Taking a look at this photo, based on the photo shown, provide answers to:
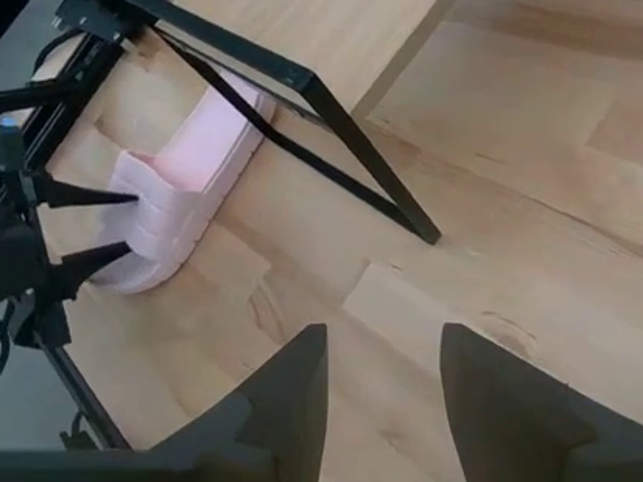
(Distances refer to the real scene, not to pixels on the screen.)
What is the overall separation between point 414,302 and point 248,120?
0.751 ft

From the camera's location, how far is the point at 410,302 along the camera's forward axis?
352 millimetres

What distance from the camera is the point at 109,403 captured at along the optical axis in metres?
0.467

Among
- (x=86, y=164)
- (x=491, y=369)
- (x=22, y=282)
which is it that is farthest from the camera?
(x=86, y=164)

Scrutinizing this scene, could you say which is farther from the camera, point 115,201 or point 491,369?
point 115,201

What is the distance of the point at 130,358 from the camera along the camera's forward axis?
1.558 feet

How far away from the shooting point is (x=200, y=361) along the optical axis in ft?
1.413

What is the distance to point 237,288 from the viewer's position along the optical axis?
1.438 ft

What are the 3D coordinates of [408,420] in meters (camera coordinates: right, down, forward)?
(0.057, 0.117, 0.324)

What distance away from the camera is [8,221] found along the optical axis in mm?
369

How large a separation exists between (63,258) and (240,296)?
0.152 meters

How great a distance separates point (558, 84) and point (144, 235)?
35.4 centimetres

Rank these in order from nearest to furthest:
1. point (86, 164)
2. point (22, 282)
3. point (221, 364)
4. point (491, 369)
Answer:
point (491, 369)
point (22, 282)
point (221, 364)
point (86, 164)

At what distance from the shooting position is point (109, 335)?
501 millimetres

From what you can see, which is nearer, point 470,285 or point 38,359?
point 470,285

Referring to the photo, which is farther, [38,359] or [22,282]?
[38,359]

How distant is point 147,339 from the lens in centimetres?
47.2

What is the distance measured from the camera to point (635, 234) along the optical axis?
0.292 metres

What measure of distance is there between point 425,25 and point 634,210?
0.173 meters

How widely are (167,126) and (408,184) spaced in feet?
1.030

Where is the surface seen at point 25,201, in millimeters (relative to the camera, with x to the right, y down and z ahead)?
(-233, -31, 410)

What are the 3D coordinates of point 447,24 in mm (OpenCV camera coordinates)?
(106, -181, 421)

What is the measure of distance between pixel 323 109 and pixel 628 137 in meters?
0.214
